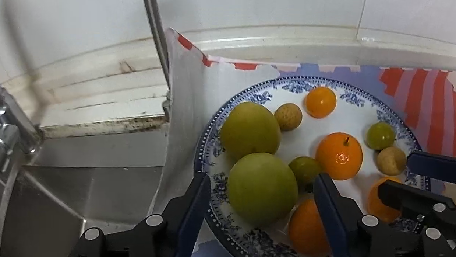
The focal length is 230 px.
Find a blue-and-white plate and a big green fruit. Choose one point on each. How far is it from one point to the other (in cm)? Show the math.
Blue-and-white plate: at (263, 249), depth ≈ 13.6 cm
Big green fruit: at (261, 182), depth ≈ 13.4 cm
Gap across the image ≈ 5.0 cm
Depth gap = 13.6 − 13.4 = 0.2 cm
Distance = √(gap across the image² + depth gap²) = √(5.0² + 0.2²) = 5.0 cm
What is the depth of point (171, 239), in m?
0.069
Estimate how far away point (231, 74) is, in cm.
24.3
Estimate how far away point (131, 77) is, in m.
0.253
